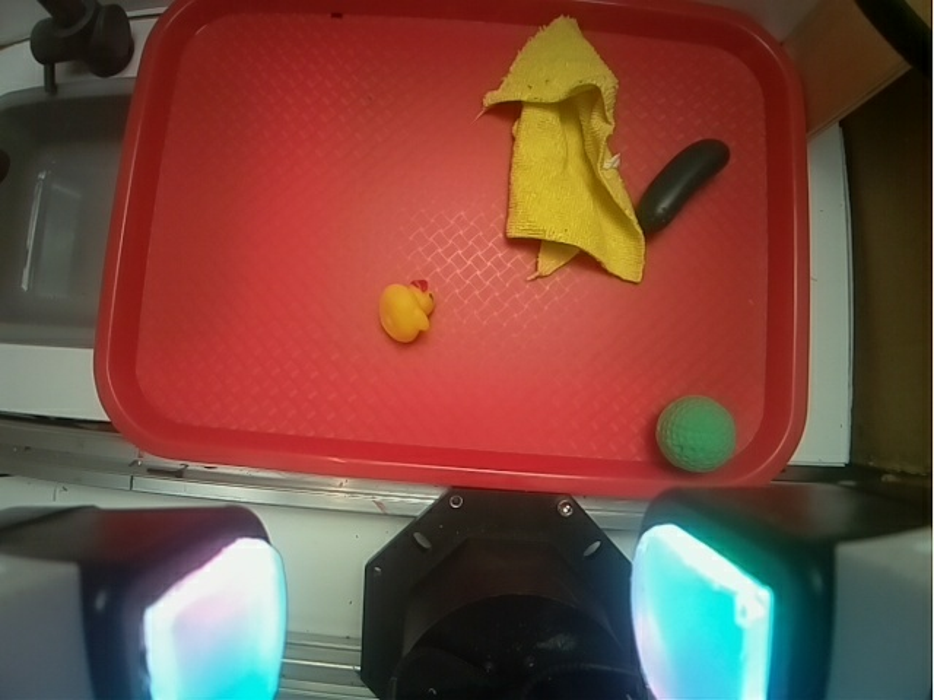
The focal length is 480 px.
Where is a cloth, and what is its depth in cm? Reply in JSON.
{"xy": [569, 148], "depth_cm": 27.9}
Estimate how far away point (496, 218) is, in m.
0.288
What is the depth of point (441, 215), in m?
0.288
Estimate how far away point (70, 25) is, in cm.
27.3
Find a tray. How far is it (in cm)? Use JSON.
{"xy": [294, 175], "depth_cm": 29.1}
